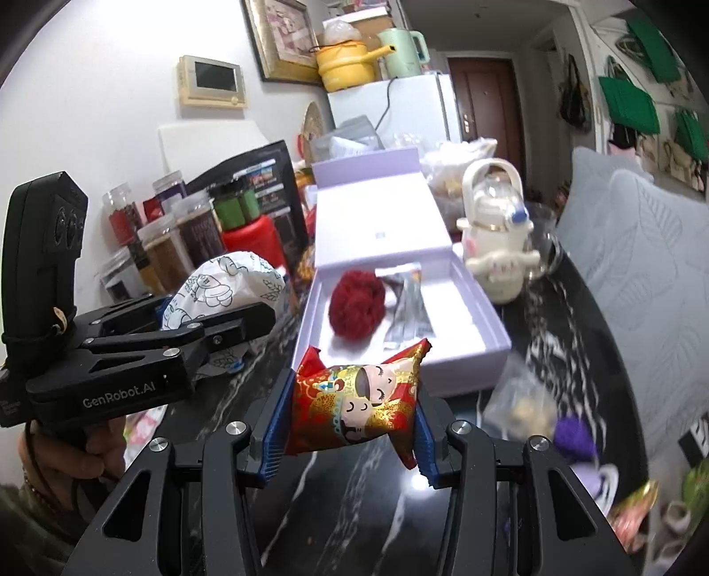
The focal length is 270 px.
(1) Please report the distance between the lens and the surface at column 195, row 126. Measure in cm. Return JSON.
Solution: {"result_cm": 47.6}
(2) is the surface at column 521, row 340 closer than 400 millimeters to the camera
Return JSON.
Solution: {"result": true}
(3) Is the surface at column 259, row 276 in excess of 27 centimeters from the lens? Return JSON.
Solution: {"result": false}
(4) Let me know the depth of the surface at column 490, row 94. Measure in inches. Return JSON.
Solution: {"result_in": 96.9}
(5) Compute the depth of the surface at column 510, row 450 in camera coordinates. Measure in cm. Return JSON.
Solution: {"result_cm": 6.5}
